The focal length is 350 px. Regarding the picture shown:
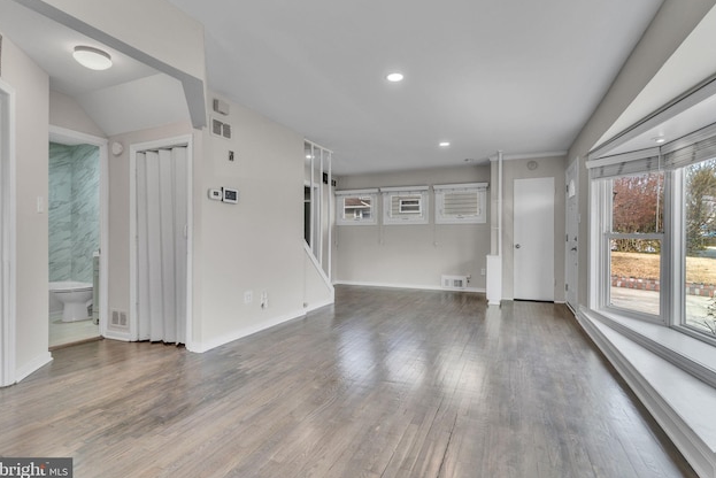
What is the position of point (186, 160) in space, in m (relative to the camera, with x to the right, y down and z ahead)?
(-1.61, -0.74, 3.26)

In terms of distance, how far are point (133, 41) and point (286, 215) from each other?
2.60m

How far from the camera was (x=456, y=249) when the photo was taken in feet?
22.3

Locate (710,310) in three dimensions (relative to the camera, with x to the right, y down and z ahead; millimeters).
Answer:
(2583, 526, 2505)

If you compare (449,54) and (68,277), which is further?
(68,277)

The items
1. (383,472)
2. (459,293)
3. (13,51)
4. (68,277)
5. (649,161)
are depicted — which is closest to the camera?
(383,472)

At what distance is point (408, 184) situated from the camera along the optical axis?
7.19 m

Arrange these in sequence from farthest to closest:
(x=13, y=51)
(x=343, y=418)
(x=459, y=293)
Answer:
(x=459, y=293) > (x=13, y=51) > (x=343, y=418)

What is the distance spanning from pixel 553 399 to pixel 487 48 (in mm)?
2445

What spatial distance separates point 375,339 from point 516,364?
135 cm

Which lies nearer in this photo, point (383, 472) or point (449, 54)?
point (383, 472)

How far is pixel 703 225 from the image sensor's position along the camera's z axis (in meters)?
2.60

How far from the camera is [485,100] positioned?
343 centimetres

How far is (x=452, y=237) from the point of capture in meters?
6.82

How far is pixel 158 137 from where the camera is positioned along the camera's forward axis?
11.1 ft

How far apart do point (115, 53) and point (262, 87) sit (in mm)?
1101

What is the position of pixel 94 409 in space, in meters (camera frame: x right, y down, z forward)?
(-1.60, 1.04, 2.11)

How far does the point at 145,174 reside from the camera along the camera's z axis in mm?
3514

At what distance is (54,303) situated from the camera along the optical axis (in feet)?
14.8

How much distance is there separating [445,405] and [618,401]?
1.13m

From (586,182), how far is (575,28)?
242 centimetres

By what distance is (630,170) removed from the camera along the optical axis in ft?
10.9

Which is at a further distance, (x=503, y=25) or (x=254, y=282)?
(x=254, y=282)
